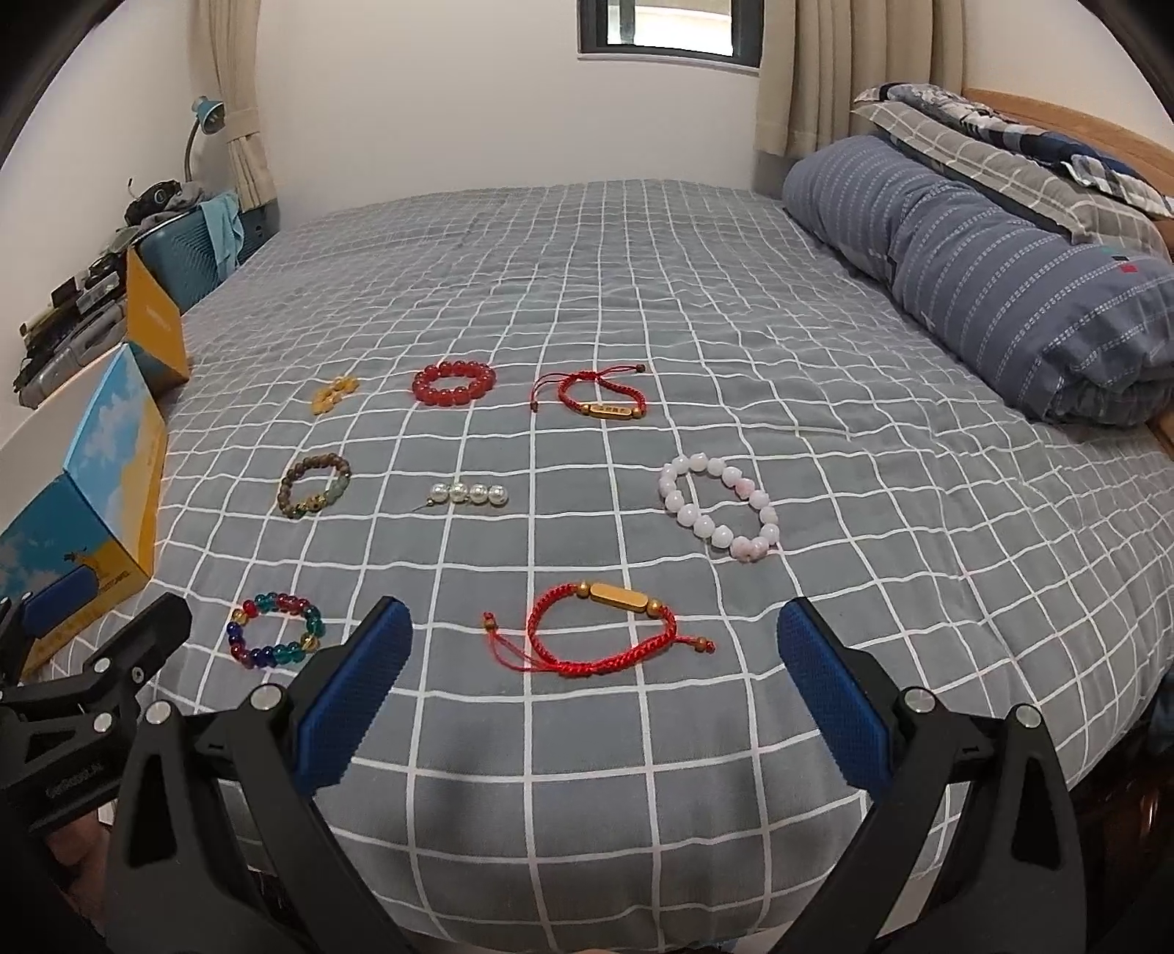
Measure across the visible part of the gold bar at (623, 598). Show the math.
Actual size ≈ 2.9 cm
Edge pixels: (590, 589), (647, 605)
Apparent size = √((647 - 590)² + (605 - 589)²) = 59 px
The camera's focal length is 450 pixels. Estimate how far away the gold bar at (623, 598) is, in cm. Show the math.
Depth = focal length · actual size / apparent size = 450 · 2.9 / 59 = 22.1 cm
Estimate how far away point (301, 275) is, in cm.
73.9
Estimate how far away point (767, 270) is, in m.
0.66
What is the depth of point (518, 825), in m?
0.14
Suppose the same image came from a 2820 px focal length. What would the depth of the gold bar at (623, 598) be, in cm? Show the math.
Depth = focal length · actual size / apparent size = 2820 · 2.9 / 59 = 138.6 cm
